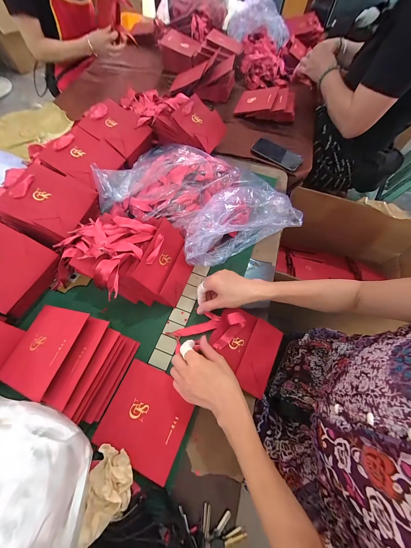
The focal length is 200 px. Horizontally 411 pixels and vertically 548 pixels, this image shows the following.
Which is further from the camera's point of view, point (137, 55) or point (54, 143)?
point (137, 55)

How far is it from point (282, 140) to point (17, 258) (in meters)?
0.81

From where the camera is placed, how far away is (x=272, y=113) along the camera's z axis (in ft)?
2.34

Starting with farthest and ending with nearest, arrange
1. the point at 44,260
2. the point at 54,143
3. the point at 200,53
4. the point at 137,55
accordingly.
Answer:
the point at 137,55 > the point at 200,53 > the point at 54,143 > the point at 44,260

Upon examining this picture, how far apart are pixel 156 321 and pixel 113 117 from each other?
56.1 centimetres

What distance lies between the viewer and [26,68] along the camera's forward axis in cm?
164.8

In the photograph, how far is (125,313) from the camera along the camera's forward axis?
1.455 feet

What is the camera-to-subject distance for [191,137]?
1.878 feet

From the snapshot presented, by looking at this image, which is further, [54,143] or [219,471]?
[54,143]

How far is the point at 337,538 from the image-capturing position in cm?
29.3

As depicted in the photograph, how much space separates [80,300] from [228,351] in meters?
0.34

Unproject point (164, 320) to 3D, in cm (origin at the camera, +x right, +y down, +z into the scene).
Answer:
(-8.8, 9.9, 44.1)

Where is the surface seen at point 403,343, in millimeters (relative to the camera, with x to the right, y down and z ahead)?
(264, 93, 274)

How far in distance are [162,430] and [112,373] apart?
0.13m

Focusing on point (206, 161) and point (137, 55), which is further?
point (137, 55)

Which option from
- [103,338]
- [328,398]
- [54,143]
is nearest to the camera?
[328,398]

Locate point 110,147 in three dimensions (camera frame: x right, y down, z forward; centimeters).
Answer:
(-24.7, -32.9, 53.2)

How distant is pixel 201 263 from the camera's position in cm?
48.0

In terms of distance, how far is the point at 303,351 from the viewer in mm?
506

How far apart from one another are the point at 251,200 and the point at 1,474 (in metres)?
0.53

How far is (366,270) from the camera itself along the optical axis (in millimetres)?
925

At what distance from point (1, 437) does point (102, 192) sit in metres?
0.46

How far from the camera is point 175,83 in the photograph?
84.8cm
